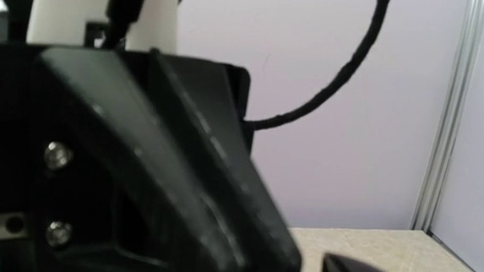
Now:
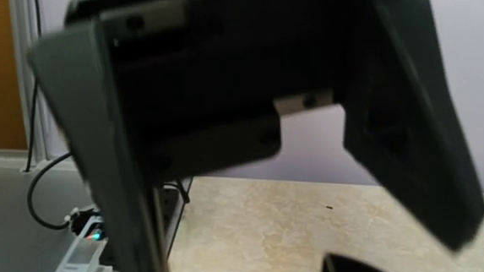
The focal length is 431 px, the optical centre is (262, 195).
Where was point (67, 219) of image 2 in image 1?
out of view
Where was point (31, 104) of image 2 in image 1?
out of view
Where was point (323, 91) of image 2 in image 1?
moved
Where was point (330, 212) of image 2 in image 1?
hidden
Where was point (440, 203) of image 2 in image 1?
moved
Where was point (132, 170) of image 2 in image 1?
moved
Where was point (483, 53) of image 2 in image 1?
[351, 99]
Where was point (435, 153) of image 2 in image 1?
moved
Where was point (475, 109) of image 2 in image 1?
[344, 151]
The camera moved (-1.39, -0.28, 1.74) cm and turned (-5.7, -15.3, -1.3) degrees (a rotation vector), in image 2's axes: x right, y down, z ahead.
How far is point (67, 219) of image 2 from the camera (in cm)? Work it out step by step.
Same point in image 1: out of view, so can't triangulate
Depth by eye: about 56.7 cm
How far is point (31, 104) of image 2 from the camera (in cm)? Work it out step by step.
Same point in image 1: out of view, so can't triangulate
Depth by eye: about 69.8 cm
